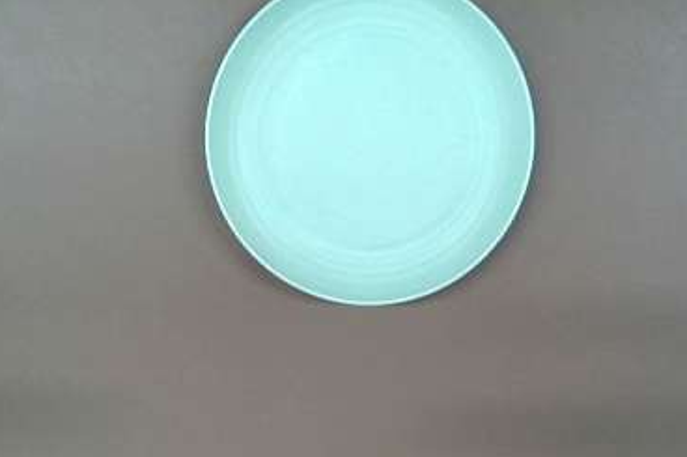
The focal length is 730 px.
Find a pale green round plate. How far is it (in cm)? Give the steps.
Pixel: (370, 114)
Opposite edges: (206, 135), (532, 135)
Size in the image = 532 - 206 = 326 px
True size ≈ 22.3 cm
Depth = focal length * true size / size in the image = 730 * 22.3 / 326 = 49.9 cm
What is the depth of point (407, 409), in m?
0.564
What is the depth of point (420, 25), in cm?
48.8
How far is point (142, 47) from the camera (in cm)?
50.5
